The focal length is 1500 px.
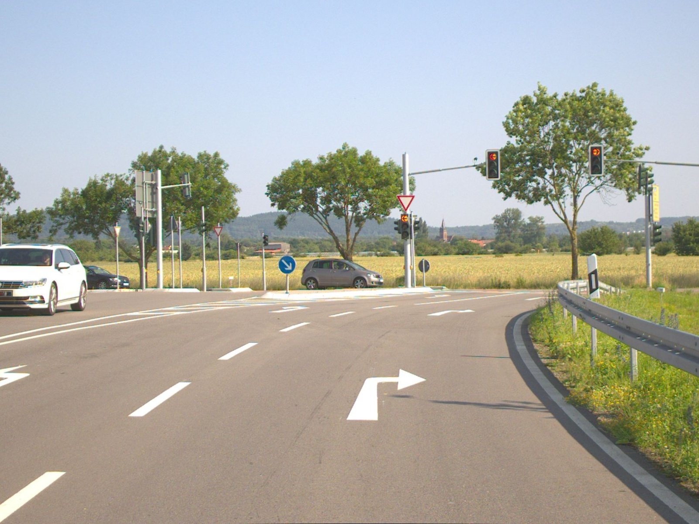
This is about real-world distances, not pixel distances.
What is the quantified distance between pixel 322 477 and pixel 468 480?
3.10 feet

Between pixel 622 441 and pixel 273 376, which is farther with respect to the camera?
pixel 273 376

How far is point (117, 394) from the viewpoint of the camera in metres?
14.5

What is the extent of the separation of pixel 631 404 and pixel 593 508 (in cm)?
530

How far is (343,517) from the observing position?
26.5 ft

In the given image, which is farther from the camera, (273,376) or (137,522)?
(273,376)

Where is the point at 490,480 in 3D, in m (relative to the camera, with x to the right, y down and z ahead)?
(0.89, 1.38, 9.47)

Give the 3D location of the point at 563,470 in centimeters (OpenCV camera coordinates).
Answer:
(141, 136, 983)

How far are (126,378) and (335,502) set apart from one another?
25.9ft

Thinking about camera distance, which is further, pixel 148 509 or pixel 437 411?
pixel 437 411

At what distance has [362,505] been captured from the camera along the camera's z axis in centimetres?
848

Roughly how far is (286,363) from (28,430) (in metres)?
6.58

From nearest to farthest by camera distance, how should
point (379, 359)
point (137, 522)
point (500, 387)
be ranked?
point (137, 522) < point (500, 387) < point (379, 359)

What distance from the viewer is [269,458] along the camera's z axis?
33.6 feet

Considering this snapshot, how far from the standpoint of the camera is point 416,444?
36.3 feet

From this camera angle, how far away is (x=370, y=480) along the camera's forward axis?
9380 millimetres

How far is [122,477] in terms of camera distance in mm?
9383

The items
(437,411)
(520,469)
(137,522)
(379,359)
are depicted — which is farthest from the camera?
(379,359)

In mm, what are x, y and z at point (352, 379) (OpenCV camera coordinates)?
(37, 1264, 16253)

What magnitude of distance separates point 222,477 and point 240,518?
1.43m

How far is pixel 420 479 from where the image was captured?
31.2 ft

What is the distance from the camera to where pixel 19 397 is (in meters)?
14.1

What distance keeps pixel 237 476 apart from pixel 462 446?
82.4 inches
